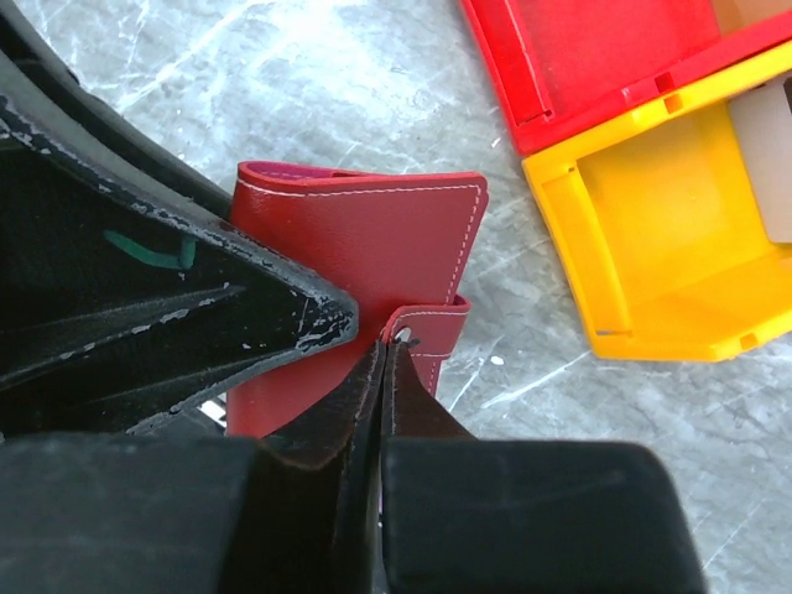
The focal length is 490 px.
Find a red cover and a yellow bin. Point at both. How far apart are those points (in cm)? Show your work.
Red cover: at (389, 238), depth ≈ 13.1 cm
Yellow bin: at (677, 275), depth ≈ 29.2 cm
Difference in the image plane ≈ 16.9 cm
Depth difference = 29.2 - 13.1 = 16.1 cm
Total distance = √(difference in the image plane² + depth difference²) = √(16.9² + 16.1²) = 23.3 cm
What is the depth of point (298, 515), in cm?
4.7
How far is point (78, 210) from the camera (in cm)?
8.7
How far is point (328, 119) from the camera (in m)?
0.290
